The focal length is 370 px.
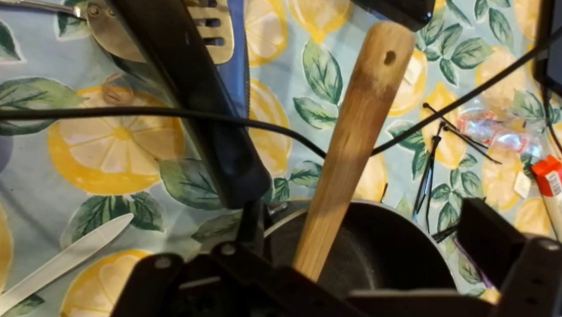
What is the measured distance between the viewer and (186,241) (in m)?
0.256

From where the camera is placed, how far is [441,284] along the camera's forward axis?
0.833 feet

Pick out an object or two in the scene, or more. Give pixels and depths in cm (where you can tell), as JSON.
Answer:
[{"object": "wooden spoon", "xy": [352, 131], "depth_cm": 16.7}, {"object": "white knife", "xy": [53, 266], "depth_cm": 22.1}, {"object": "black cable", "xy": [270, 127]}]

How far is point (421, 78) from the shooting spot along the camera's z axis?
1.188 ft

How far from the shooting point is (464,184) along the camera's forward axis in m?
0.378

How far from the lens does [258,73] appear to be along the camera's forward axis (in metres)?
0.287

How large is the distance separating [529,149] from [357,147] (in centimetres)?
33.4

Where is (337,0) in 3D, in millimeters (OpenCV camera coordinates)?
(50, -139, 323)

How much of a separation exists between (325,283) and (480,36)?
1.028 feet

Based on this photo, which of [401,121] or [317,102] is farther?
[401,121]

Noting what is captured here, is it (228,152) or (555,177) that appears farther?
(555,177)

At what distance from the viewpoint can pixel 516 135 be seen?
380mm

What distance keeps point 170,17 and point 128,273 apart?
0.166 m

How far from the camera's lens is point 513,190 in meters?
0.409

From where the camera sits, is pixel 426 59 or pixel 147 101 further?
pixel 426 59

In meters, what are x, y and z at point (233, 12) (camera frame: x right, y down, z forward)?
(-0.032, -0.098, 0.249)

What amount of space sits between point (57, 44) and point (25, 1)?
0.092 ft

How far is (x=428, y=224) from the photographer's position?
0.349 meters
